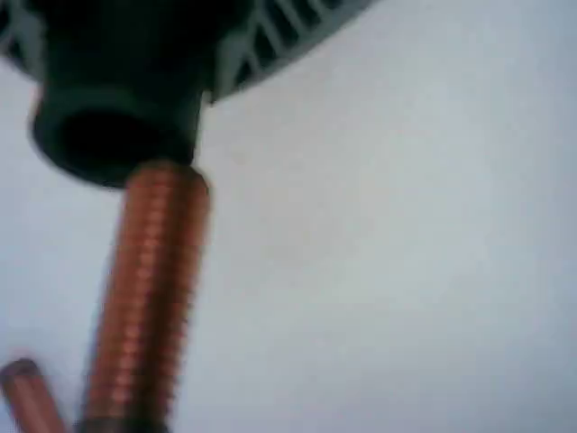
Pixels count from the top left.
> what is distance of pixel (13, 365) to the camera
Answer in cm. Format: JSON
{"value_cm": 16.6}
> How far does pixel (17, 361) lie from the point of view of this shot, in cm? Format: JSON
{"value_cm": 16.8}
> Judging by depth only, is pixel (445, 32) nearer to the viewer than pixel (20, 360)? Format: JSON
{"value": false}
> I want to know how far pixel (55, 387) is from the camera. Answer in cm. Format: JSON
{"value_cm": 16.7}
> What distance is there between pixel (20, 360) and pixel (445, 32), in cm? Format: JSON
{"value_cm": 28.8}
